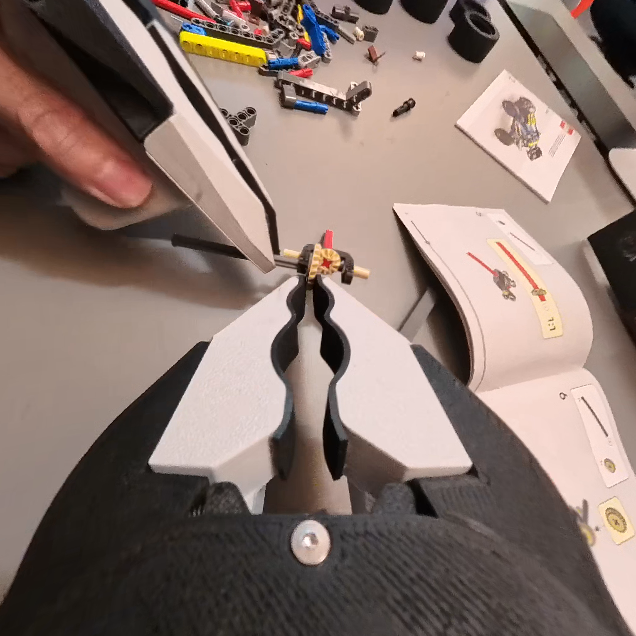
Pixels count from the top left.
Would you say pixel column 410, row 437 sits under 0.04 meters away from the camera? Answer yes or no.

No.

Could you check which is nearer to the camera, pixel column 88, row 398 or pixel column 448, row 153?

pixel column 88, row 398

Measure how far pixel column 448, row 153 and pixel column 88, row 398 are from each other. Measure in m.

0.29

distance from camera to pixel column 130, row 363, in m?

0.14

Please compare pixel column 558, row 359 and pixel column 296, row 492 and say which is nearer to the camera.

pixel column 296, row 492

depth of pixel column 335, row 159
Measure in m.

0.22

